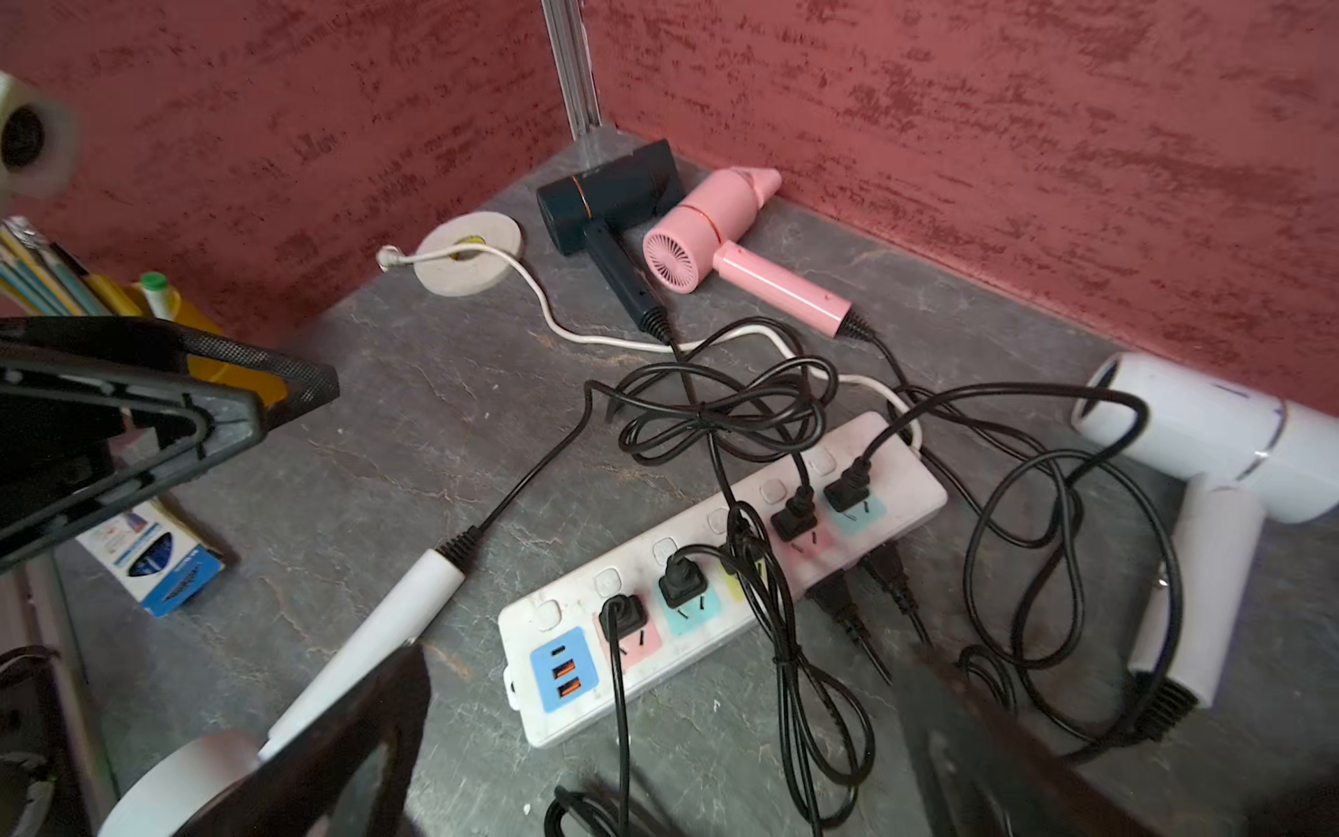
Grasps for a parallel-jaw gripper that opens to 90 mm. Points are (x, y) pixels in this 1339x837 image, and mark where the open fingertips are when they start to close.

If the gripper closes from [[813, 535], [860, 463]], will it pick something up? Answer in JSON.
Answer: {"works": false, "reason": "misses"}

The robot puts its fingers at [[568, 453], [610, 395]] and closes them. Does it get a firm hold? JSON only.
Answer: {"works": false, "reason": "off_balance"}

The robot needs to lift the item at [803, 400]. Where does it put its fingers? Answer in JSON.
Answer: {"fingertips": [[679, 465], [723, 386]]}

